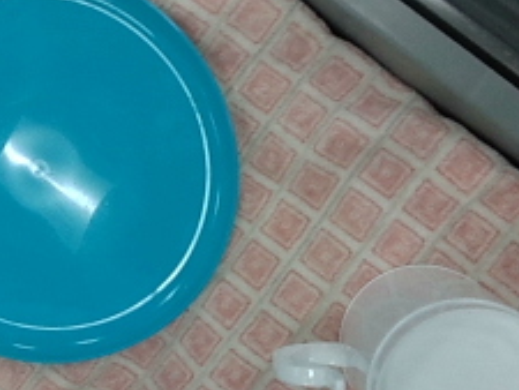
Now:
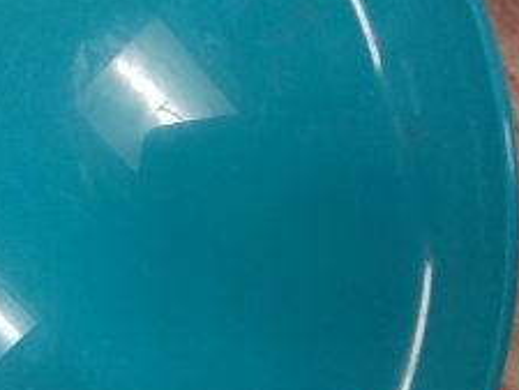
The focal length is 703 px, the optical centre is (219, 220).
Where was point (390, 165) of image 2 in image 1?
[194, 110]
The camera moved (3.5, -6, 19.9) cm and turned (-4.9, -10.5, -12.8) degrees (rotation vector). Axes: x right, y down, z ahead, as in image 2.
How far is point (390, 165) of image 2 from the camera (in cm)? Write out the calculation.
In image 1: (194, 110)
Lens distortion: small
With the camera's turn undone = (194, 110) rotated by (4.9, 10.5, 12.8) degrees = (356, 58)
Shift in y = 58 - 165 = -107 px
Pixels from centre = 58 - 220 = -162 px
Depth = (focal length * move down - pixels from centre * move ahead) / shift = (703 * (-6) - (-162) * 19.9) / (-107) = (-4218 - (-3223.8)) / (-107) = -994.2 / (-107) = 9.3 cm
